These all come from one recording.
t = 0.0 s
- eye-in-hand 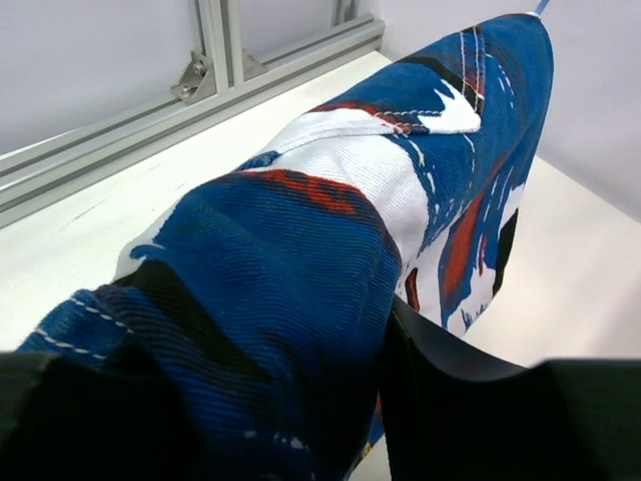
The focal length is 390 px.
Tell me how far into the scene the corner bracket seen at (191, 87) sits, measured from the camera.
About 44.2 centimeters.
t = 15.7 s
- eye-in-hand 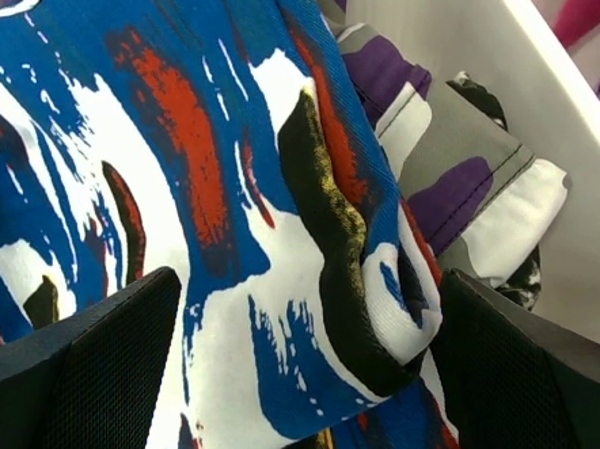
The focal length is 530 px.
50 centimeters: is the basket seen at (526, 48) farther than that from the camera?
no
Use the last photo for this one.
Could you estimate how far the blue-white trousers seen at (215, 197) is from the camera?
About 22.0 centimeters from the camera.
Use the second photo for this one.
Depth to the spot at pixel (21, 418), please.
The spot at pixel (21, 418) sits about 7.2 centimeters away.
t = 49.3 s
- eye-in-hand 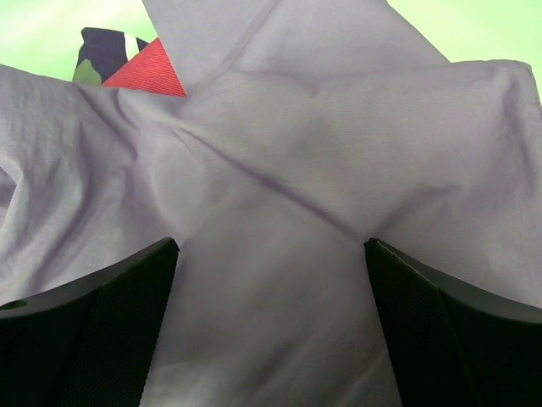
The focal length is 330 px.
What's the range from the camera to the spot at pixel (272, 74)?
Approximately 17.2 centimeters.
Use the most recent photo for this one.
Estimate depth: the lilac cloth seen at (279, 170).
It's roughly 15.6 centimeters from the lens.
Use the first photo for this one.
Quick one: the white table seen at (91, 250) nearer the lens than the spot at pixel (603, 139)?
yes
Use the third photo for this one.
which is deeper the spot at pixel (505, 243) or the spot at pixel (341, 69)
The spot at pixel (341, 69) sits farther back.
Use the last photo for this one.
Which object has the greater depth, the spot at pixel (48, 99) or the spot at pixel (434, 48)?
That would be the spot at pixel (434, 48).
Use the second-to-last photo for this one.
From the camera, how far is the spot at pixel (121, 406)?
The depth is 10.9 centimeters.
